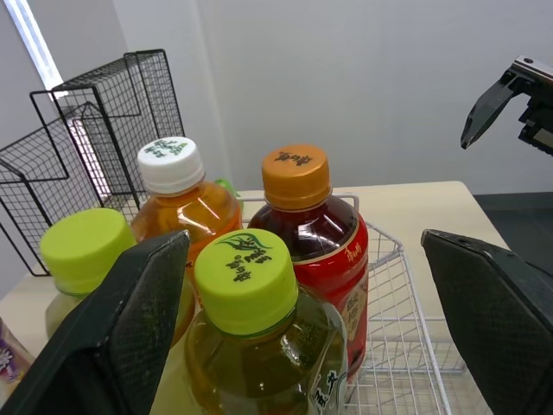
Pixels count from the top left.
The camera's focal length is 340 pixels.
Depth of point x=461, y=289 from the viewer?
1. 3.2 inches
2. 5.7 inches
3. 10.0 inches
1
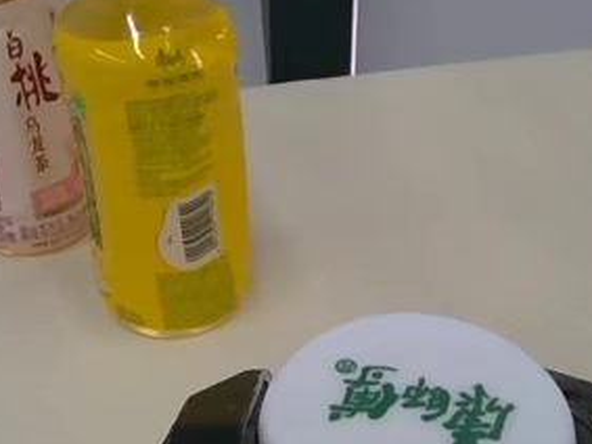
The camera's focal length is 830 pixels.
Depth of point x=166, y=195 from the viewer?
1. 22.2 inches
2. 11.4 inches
2
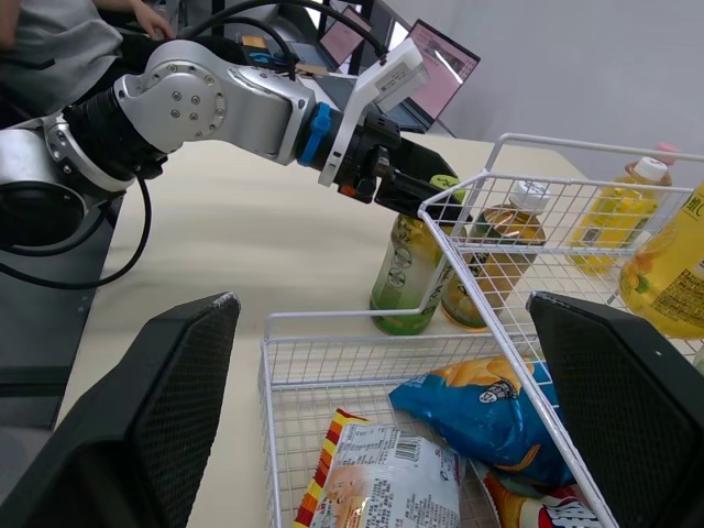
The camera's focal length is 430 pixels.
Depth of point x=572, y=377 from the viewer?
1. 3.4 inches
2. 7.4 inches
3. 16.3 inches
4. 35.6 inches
1
